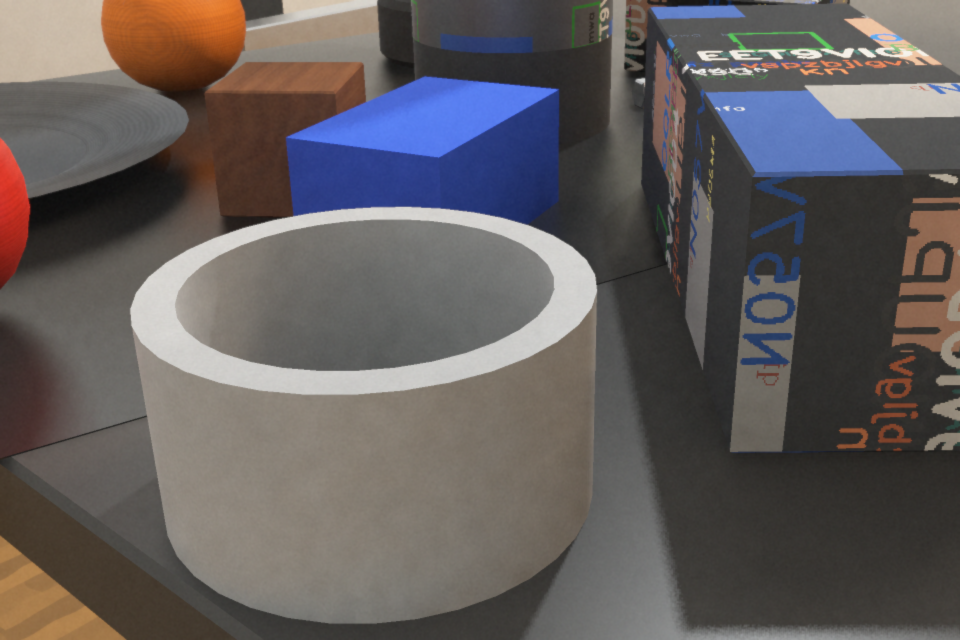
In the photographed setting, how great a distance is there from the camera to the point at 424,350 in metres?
0.28

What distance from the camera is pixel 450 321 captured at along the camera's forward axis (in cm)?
27.2

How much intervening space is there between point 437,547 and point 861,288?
0.11m

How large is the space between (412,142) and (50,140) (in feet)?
0.73

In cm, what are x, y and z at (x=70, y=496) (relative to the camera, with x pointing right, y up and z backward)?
(-9.0, -3.9, -24.9)

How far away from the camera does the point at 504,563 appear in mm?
213

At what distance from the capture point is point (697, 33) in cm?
35.7

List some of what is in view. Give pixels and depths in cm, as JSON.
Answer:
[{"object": "box", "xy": [809, 222], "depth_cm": 23.3}, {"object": "cube", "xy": [264, 123], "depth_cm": 39.2}]

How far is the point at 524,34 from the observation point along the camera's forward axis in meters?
0.46

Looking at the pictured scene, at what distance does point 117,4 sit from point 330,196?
0.26 meters

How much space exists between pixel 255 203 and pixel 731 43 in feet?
0.57

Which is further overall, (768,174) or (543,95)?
(543,95)

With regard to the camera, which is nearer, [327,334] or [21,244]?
[327,334]

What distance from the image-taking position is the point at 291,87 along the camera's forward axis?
391mm

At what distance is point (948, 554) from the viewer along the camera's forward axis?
0.731 ft

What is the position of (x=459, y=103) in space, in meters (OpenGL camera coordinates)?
(-0.007, 0.073, -0.384)

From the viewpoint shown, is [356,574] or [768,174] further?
[768,174]

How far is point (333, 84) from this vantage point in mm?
393
